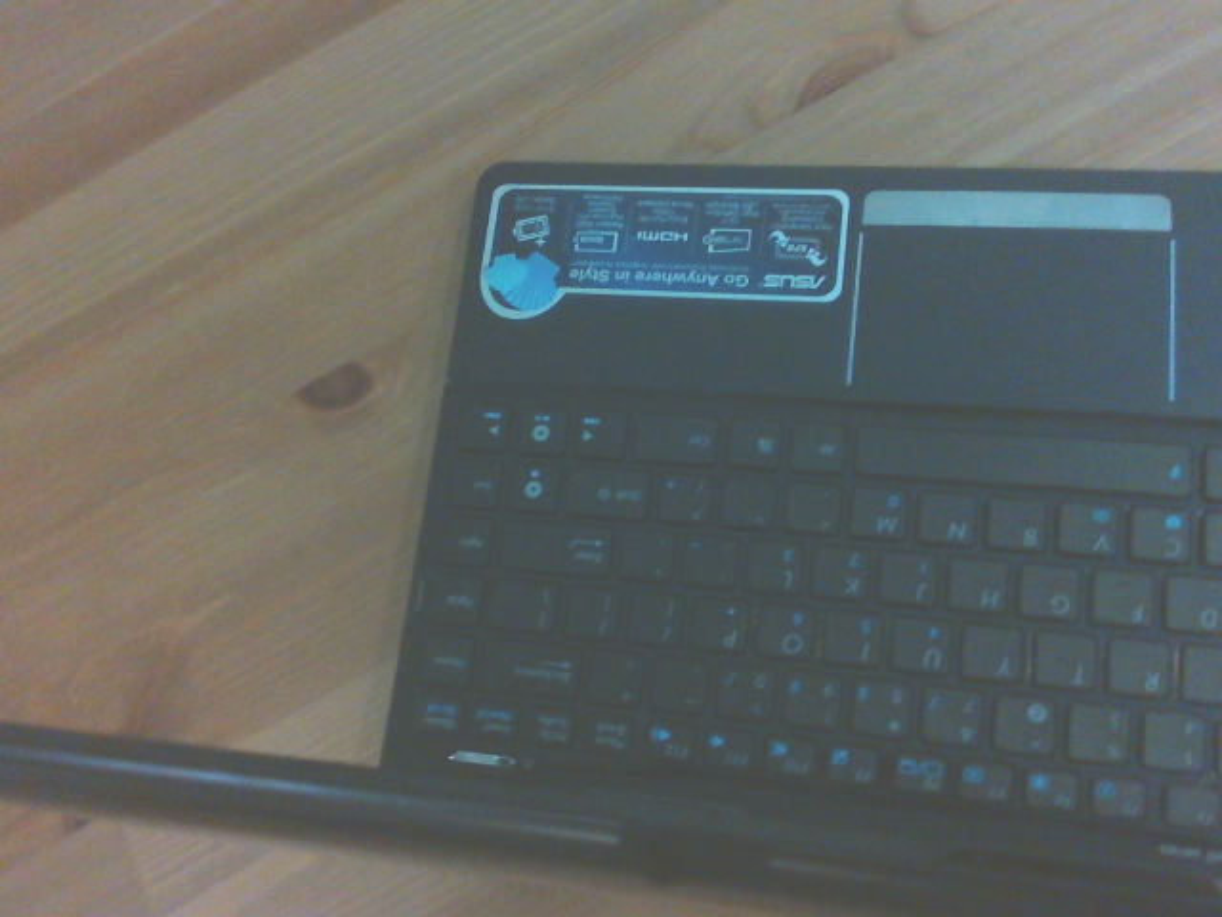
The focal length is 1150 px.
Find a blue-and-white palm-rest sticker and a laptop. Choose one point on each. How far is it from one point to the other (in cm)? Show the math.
Blue-and-white palm-rest sticker: at (661, 245), depth ~ 34.7 cm
Laptop: at (821, 595), depth ~ 31.6 cm
Difference in the image plane ~ 11.0 cm
Depth difference = 34.7 - 31.6 = 3.1 cm
Total distance = sqrt(difference in the image plane**2 + depth difference**2) = sqrt(11.0**2 + 3.1**2) = 11.4 cm
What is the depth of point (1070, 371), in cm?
31.7
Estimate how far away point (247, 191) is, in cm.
38.8
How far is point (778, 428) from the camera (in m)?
0.33
